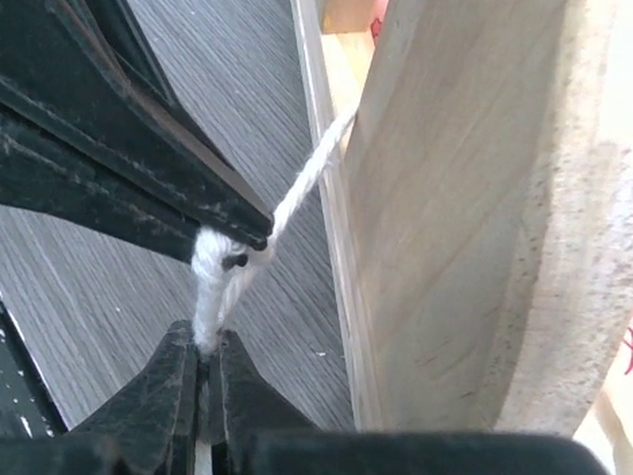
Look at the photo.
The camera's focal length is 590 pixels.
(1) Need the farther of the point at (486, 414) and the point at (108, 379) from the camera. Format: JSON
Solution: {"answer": "point at (108, 379)"}
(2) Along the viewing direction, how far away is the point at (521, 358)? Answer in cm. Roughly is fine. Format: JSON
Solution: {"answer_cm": 8}
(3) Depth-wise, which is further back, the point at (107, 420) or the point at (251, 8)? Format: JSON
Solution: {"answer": "point at (251, 8)"}
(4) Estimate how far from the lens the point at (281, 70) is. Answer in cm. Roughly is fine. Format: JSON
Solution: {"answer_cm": 34}
